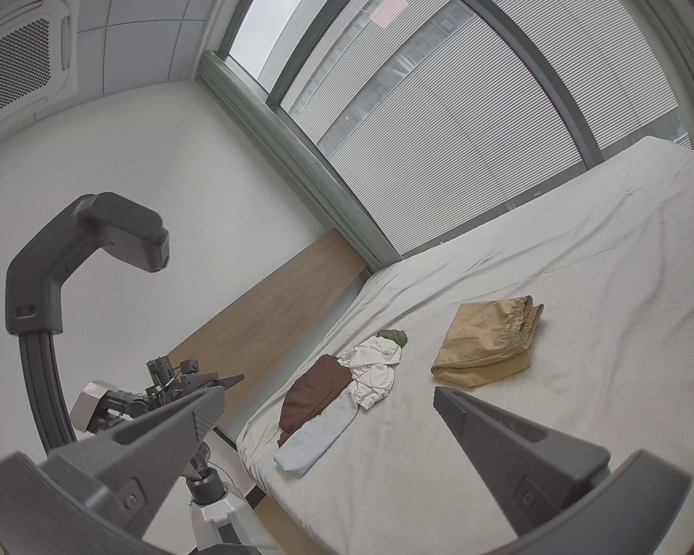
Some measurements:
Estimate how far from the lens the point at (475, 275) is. 78 centimetres, roughly.
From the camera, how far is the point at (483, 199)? I'd estimate 118 centimetres.
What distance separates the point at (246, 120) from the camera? I'd say 146 centimetres.
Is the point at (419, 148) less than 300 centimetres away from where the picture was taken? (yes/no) Yes
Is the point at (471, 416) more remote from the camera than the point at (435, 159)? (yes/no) No
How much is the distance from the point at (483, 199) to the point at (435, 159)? approx 36 centimetres
